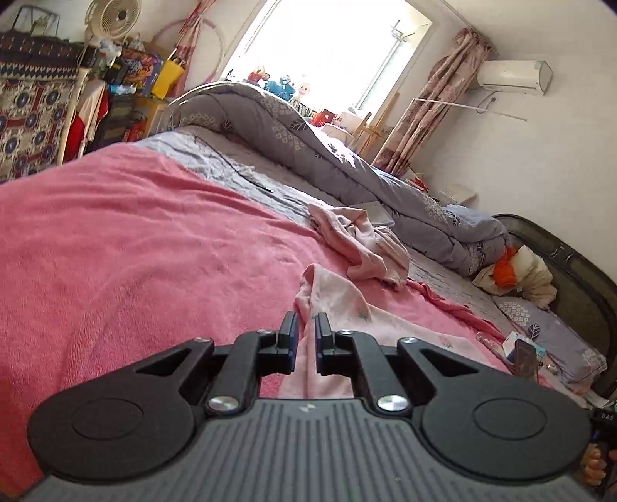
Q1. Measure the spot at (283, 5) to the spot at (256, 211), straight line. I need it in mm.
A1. ~3173 millimeters

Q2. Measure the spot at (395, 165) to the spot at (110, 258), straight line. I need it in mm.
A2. ~2445 millimeters

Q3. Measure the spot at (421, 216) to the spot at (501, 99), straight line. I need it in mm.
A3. ~1896 millimeters

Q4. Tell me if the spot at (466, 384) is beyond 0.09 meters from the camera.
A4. No

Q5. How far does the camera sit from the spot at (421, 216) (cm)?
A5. About 120.0 centimeters.

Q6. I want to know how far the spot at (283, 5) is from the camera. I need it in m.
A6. Roughly 2.280 meters from the viewpoint.

